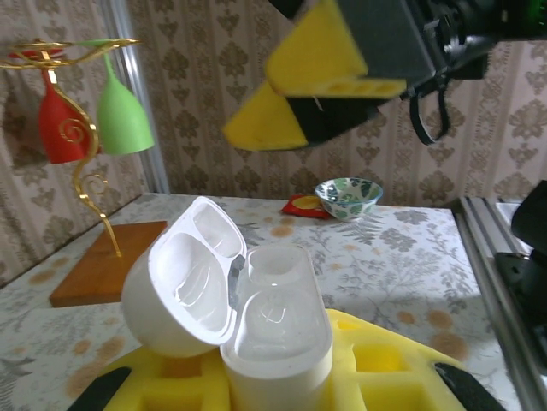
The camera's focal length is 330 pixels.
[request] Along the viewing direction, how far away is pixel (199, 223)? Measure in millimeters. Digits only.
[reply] 86
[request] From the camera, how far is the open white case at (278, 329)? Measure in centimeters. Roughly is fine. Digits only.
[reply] 7
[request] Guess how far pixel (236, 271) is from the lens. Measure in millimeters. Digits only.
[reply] 83
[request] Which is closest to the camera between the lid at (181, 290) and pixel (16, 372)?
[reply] lid at (181, 290)
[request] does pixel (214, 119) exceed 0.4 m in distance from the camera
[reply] yes
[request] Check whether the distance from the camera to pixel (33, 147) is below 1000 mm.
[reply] yes
